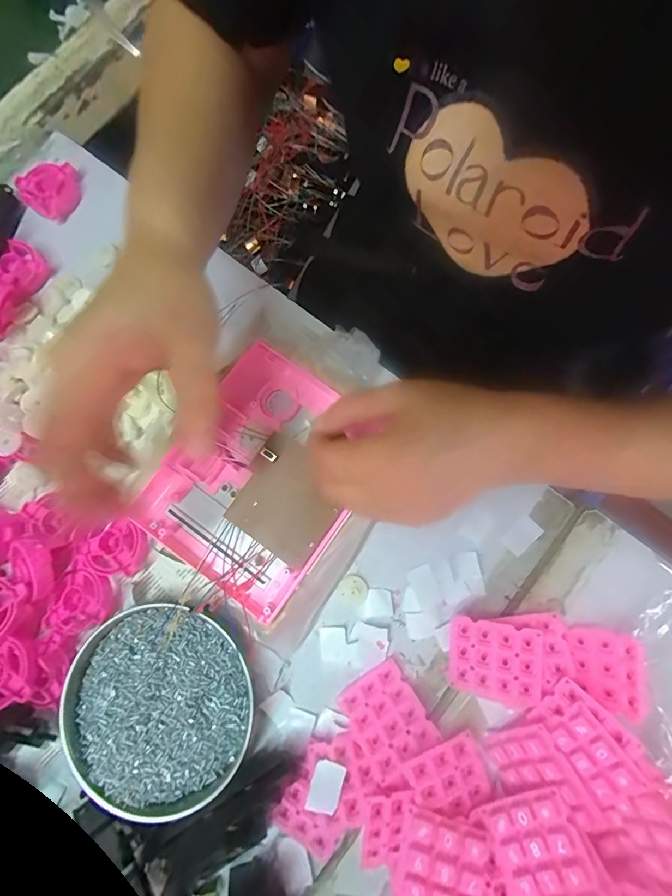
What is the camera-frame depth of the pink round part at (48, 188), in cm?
37.9
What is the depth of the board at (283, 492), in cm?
28.9
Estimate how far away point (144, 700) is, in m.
0.28
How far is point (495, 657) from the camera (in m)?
0.28
